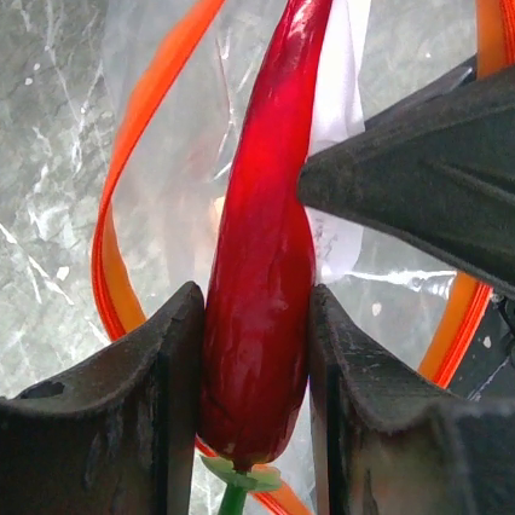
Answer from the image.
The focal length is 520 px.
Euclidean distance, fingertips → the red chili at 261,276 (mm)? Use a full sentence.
Measured at the fingertips, my distance to the red chili at 261,276 is 21 millimeters.

